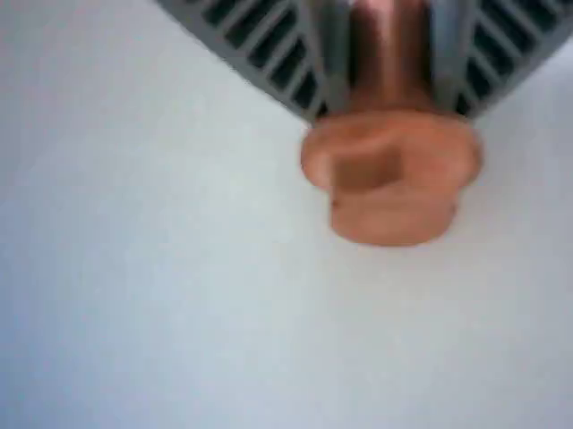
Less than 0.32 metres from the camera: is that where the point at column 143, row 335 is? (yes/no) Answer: Yes.
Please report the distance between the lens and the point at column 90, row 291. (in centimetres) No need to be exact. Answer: Roughly 13 centimetres from the viewpoint.
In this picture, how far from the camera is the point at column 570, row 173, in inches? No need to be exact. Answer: 6 inches from the camera.
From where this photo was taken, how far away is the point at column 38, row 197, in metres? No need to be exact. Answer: The camera is 0.12 metres from the point at column 38, row 197.
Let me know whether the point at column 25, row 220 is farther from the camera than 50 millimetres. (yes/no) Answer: Yes.
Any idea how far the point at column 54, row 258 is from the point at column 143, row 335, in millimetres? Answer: Just about 38 millimetres.
